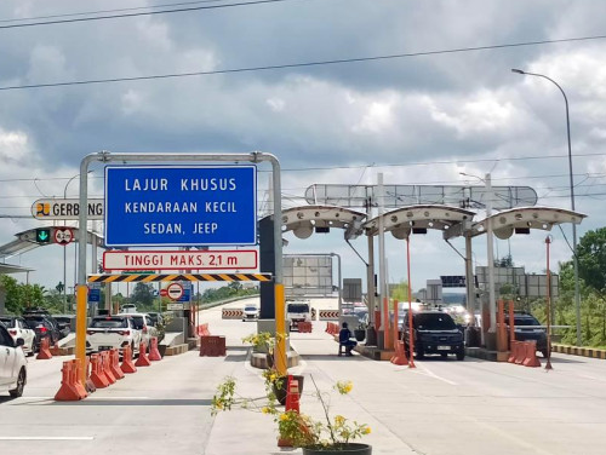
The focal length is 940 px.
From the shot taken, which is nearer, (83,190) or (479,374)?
(83,190)

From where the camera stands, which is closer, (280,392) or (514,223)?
(280,392)

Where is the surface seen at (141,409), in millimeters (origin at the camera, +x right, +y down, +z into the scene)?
(-3007, 3388, 17472)

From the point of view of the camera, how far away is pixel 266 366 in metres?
28.9

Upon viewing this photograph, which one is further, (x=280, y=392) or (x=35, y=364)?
(x=35, y=364)

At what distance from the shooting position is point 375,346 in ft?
125

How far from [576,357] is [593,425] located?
78.3ft

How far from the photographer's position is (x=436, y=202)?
4347 cm

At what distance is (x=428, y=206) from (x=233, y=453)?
25.3 metres

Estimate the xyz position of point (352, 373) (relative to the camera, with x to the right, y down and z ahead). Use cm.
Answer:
(145, 433, 2815)

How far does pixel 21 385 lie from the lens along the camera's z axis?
19498 millimetres

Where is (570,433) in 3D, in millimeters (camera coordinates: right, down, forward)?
(3912, 3026, 14100)

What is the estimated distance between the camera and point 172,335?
45.7 meters

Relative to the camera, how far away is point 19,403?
18204 mm

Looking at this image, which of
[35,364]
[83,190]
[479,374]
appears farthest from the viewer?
[35,364]

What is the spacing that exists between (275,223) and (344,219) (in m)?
16.7

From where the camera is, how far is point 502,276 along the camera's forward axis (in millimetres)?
63950

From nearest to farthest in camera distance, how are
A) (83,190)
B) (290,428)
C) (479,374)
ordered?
(290,428), (83,190), (479,374)

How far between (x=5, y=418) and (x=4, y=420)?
37cm

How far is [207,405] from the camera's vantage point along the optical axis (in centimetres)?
1825

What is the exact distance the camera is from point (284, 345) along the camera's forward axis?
1551 cm

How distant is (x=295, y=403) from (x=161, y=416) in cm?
428

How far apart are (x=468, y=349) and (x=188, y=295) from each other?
2042 centimetres
